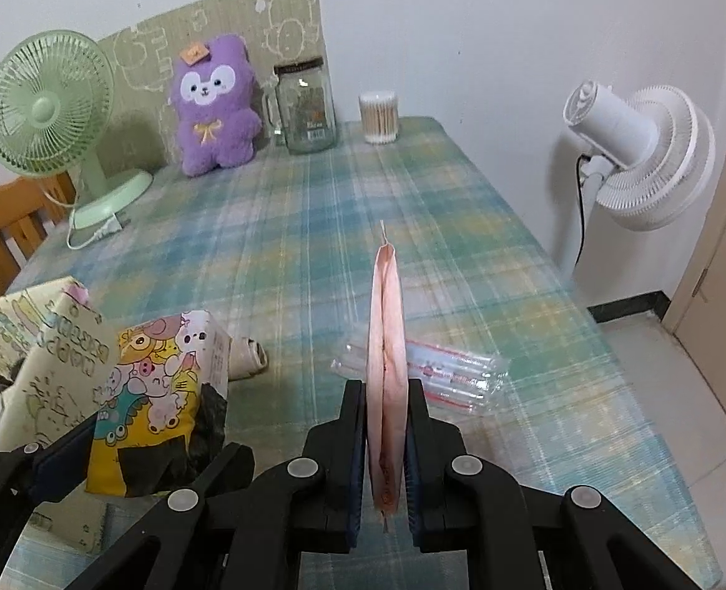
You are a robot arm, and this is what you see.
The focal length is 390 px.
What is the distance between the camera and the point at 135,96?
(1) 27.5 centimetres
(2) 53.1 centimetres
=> (2) 53.1 centimetres
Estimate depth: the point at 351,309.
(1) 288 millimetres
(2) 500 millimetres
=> (1) 288 millimetres
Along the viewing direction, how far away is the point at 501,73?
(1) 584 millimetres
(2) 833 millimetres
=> (1) 584 millimetres
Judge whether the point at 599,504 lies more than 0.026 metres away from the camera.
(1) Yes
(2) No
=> (1) Yes
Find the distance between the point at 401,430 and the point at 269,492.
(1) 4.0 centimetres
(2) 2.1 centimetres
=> (1) 4.0 centimetres
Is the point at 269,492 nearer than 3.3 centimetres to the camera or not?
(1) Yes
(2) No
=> (2) No
